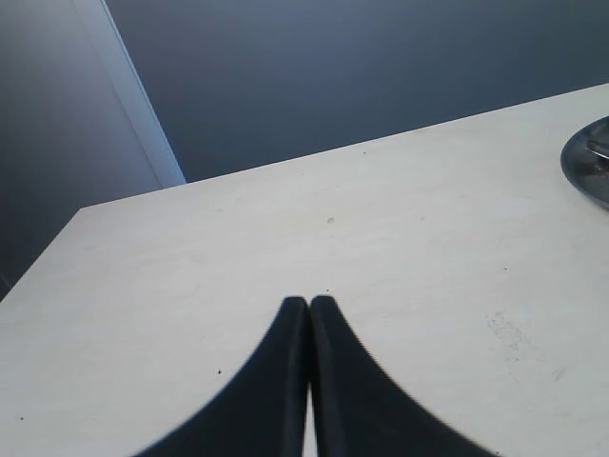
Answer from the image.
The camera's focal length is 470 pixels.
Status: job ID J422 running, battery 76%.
Input: i need the depth for the plate at 584,167
In meters, please. Roughly is fine. Just the number.
Output: 0.47
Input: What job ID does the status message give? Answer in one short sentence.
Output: The job ID is J422.
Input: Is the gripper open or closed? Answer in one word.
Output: Closed
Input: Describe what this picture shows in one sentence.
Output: A dark gripper with its fingers together points over a mostly bare white tabletop, with a dark rounded object partly visible at the right edge and a dark blue-grey surface behind.
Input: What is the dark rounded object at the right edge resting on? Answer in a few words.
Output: The white tabletop
Input: How far from the camera would you say point 488,153 is in meters? Roughly is fine. Just the number.
Output: 0.57
